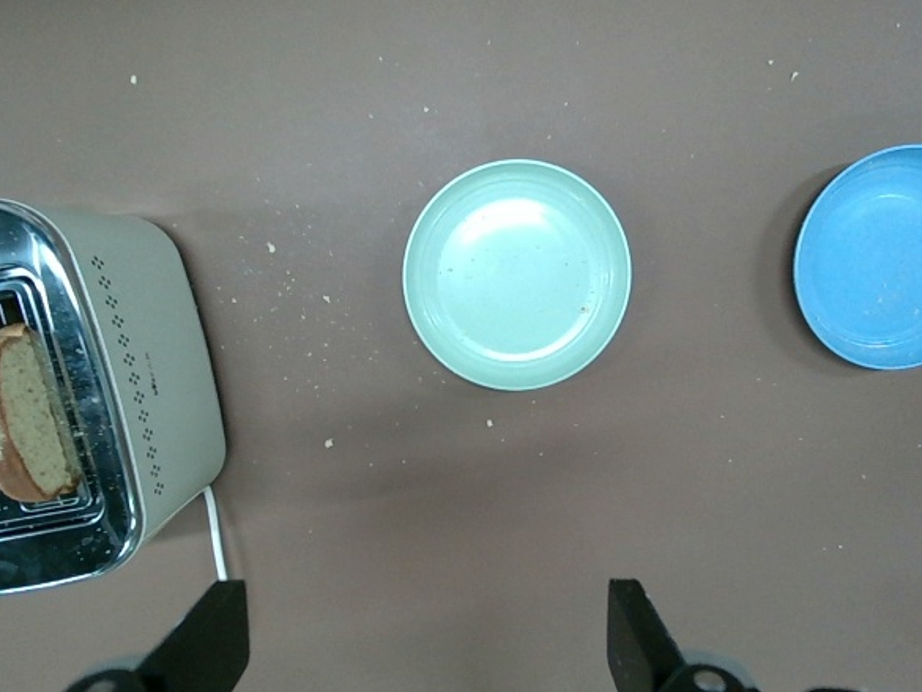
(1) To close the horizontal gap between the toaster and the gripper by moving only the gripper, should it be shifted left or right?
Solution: left
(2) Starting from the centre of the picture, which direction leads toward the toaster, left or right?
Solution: left
